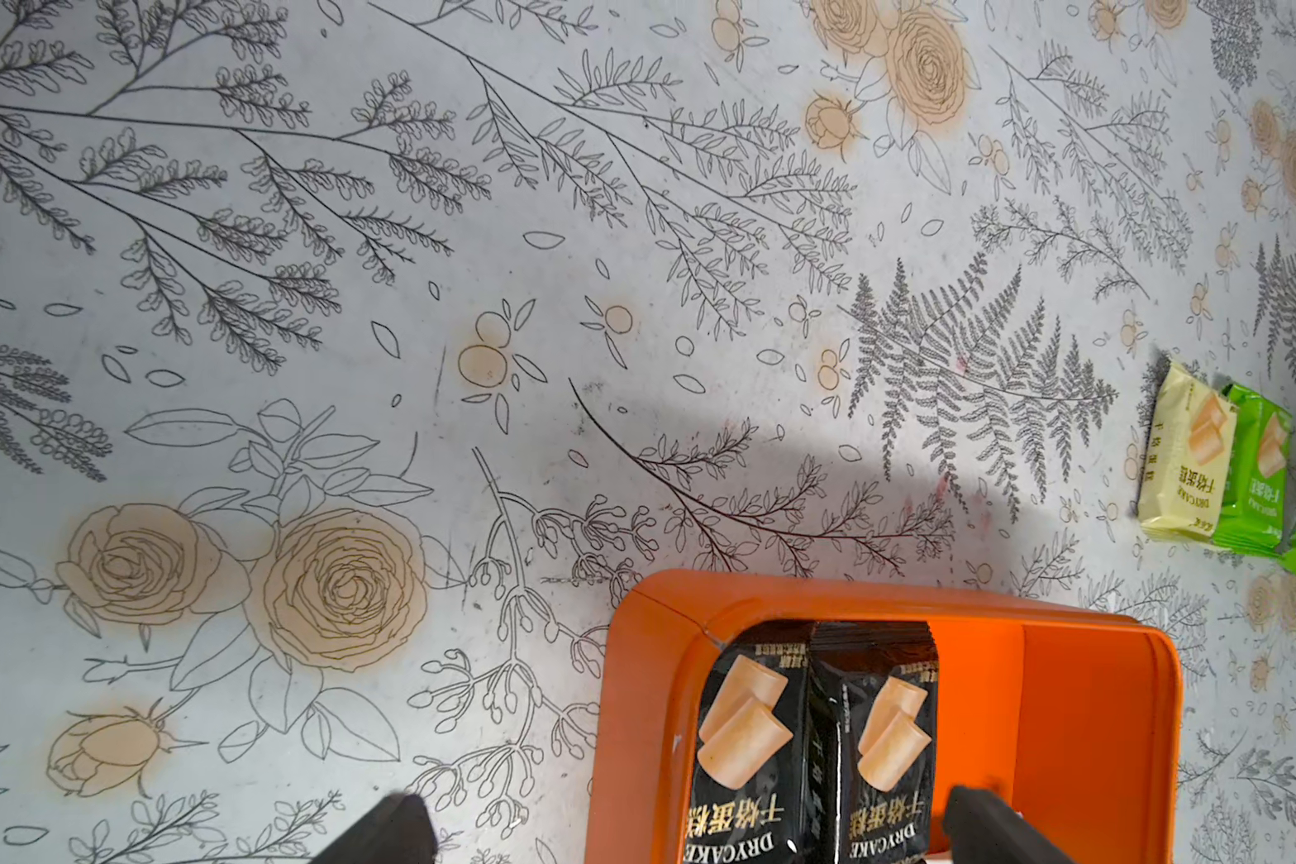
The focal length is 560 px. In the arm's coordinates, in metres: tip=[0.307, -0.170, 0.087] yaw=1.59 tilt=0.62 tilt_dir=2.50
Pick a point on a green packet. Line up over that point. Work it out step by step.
Green packet: pixel (1248, 532)
Spot straight below the gripper: (569, 682)
Error right in the picture ≈ 0.346 m
Error up in the picture ≈ 0.034 m
Picture right, in the arm's axes = (cos(yaw), sin(yaw)) = (cos(1.59), sin(1.59)) = (-0.019, 1.000)
Picture up, in the arm's axes = (-sin(yaw), cos(yaw)) = (-1.000, -0.019)
Move = error right × picture right + error up × picture up = 0.346 × (-0.019, 1.000) + 0.034 × (-1.000, -0.019) = (-0.041, 0.345) m
Goal = tip + move = (0.307, -0.170) + (-0.041, 0.345) = (0.266, 0.175) m
Distance to move = √((-0.041)² + 0.345²) = 0.347 m
Lined up to begin with (within 0.02 m)? 0.347 ≥ 0.02, so no
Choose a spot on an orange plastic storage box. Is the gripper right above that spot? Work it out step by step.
Orange plastic storage box: pixel (1060, 690)
Spot straight below the gripper: (569, 682)
Error right in the picture ≈ 0.194 m
Error up in the picture ≈ -0.021 m
Picture right, in the arm's axes = (cos(yaw), sin(yaw)) = (cos(1.59), sin(1.59)) = (-0.019, 1.000)
Picture up, in the arm's axes = (-sin(yaw), cos(yaw)) = (-1.000, -0.019)
Move = error right × picture right + error up × picture up = 0.194 × (-0.019, 1.000) + (-0.021) × (-1.000, -0.019) = (0.017, 0.194) m
Goal = tip + move = (0.307, -0.170) + (0.017, 0.194) = (0.324, 0.024) m
Distance to move = √(0.017² + 0.194²) = 0.195 m
Lined up (within 0.02 m)? 0.195 ≥ 0.02, so no
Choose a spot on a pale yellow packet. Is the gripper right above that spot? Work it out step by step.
Pale yellow packet: pixel (1182, 477)
Spot straight below the gripper: (569, 682)
Error right in the picture ≈ 0.287 m
Error up in the picture ≈ 0.060 m
Picture right, in the arm's axes = (cos(yaw), sin(yaw)) = (cos(1.59), sin(1.59)) = (-0.019, 1.000)
Picture up, in the arm's axes = (-sin(yaw), cos(yaw)) = (-1.000, -0.019)
Move = error right × picture right + error up × picture up = 0.287 × (-0.019, 1.000) + 0.060 × (-1.000, -0.019) = (-0.065, 0.286) m
Goal = tip + move = (0.307, -0.170) + (-0.065, 0.286) = (0.242, 0.116) m
Distance to move = √((-0.065)² + 0.286²) = 0.293 m
Lined up (within 0.02 m)? 0.293 ≥ 0.02, so no
